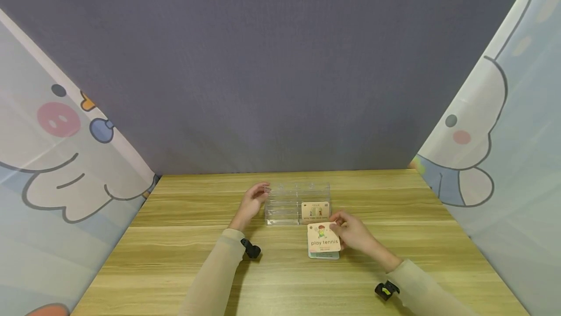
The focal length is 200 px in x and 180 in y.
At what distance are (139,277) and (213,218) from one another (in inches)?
9.01

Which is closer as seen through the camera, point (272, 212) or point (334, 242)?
point (334, 242)

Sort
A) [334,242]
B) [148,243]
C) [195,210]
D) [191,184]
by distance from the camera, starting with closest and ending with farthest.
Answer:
1. [334,242]
2. [148,243]
3. [195,210]
4. [191,184]

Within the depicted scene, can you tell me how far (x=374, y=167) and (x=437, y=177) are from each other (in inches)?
7.57

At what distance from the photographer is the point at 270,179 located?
2.431 feet

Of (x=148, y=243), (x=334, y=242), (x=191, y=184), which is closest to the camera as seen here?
(x=334, y=242)

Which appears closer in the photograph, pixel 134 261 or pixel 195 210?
pixel 134 261

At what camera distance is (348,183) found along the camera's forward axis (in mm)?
709

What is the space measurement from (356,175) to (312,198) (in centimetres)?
24.3

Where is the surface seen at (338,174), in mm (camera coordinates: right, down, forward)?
(215, 68, 750)

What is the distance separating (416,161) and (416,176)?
0.060 meters

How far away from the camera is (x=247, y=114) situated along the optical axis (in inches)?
21.94

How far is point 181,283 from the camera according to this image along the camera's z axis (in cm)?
48.2

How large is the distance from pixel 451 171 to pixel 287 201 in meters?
0.506

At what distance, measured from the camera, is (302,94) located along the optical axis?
0.518 m

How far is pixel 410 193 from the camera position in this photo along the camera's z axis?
2.210 feet

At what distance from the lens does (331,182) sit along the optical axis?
71.6 centimetres

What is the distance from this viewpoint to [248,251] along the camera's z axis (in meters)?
0.495

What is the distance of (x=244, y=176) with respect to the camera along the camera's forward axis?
0.768 meters

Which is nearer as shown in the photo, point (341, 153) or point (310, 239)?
point (310, 239)

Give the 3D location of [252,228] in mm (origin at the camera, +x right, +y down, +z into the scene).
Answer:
(-88, 235, 592)

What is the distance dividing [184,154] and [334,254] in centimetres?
58.8

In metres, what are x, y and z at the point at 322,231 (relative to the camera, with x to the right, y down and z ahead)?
(0.107, 0.218, 0.528)
